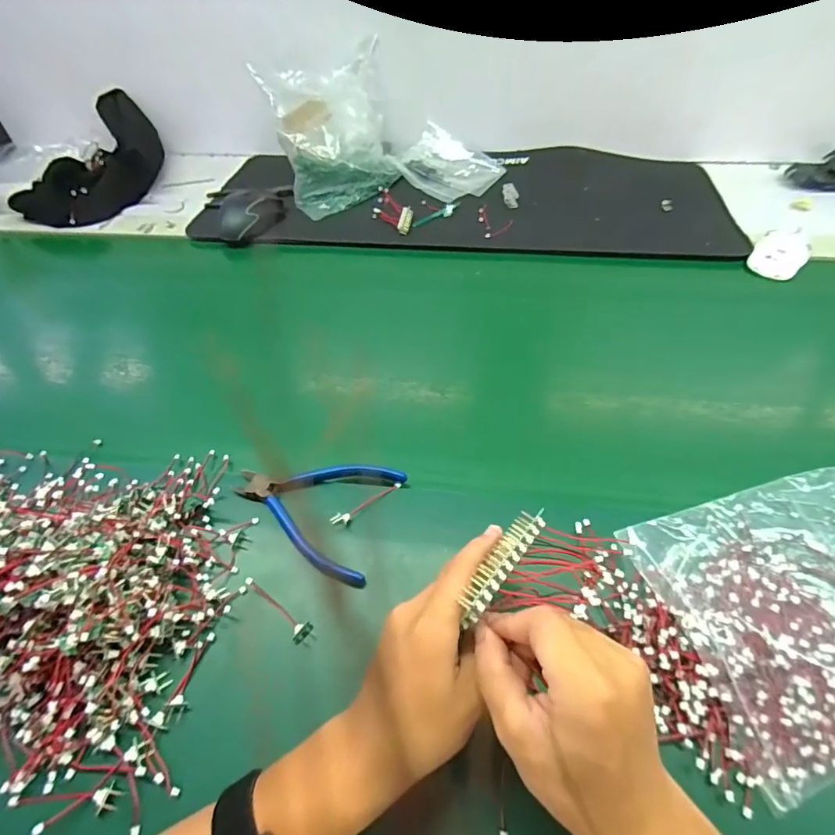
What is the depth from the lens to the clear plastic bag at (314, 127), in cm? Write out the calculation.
Edge pixels: (289, 70), (322, 219)
Actual span parallel to the image plane ~ 23.7 cm
Apparent span = sqrt((322 - 289)**2 + (219 - 70)**2) = 153 px
Focal length ~ 490 px
Depth = focal length * actual span / apparent span = 490 * 23.7 / 153 = 75.9 cm
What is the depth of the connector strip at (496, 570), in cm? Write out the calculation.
Edge pixels: (543, 509), (460, 630)
Actual span parallel to the image plane ~ 8.5 cm
Apparent span = sqrt((543 - 460)**2 + (630 - 509)**2) = 147 px
Depth = focal length * actual span / apparent span = 490 * 8.5 / 147 = 28.3 cm
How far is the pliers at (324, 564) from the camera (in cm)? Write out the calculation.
Edge pixels: (243, 477), (407, 477)
Actual span parallel to the image plane ~ 13.7 cm
Apparent span = 407 - 243 = 164 px
Depth = focal length * actual span / apparent span = 490 * 13.7 / 164 = 40.9 cm
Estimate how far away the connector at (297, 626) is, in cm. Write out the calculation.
Edge pixels: (249, 578), (303, 643)
Actual span parallel to the image plane ~ 6.3 cm
Apparent span = sqrt((303 - 249)**2 + (643 - 578)**2) = 85 px
Depth = focal length * actual span / apparent span = 490 * 6.3 / 85 = 36.3 cm
